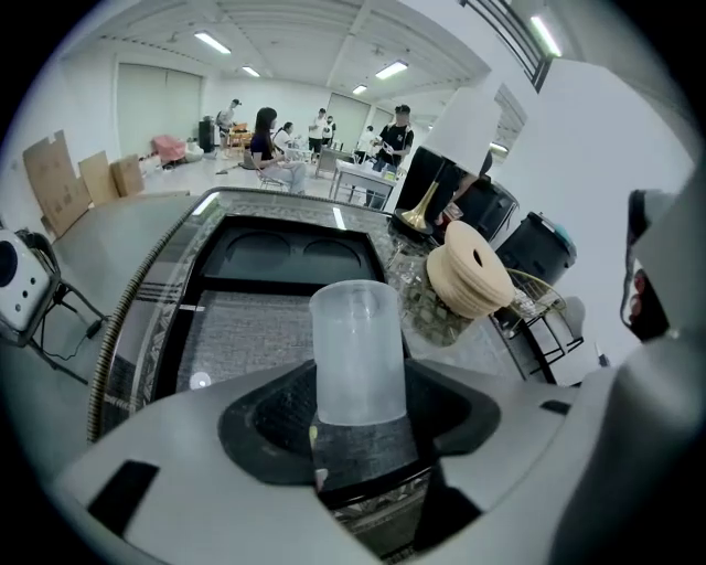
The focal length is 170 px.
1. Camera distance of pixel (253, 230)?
approx. 21.2 cm
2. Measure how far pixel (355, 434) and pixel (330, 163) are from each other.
approx. 431.0 cm
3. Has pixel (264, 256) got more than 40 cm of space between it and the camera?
nope
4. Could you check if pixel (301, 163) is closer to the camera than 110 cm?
nope
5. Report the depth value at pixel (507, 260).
approx. 124.0 cm
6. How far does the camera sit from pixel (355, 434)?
approx. 11.4 cm
